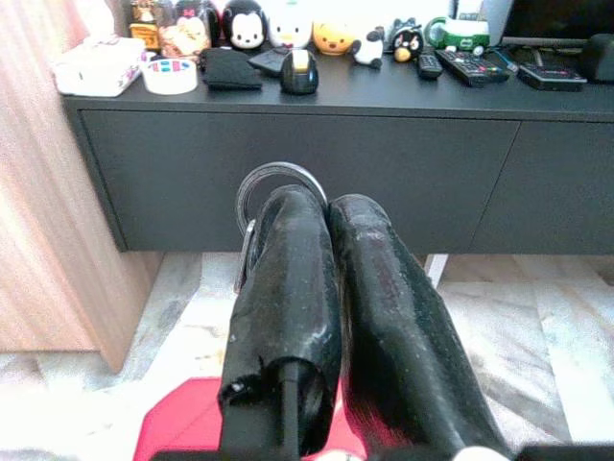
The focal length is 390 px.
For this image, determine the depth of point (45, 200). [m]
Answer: 0.583
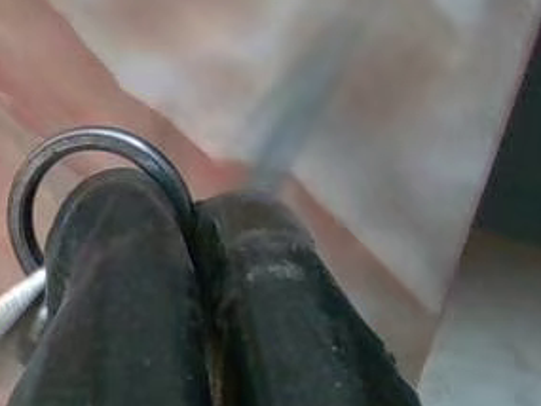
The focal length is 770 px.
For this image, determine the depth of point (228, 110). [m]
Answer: 0.181
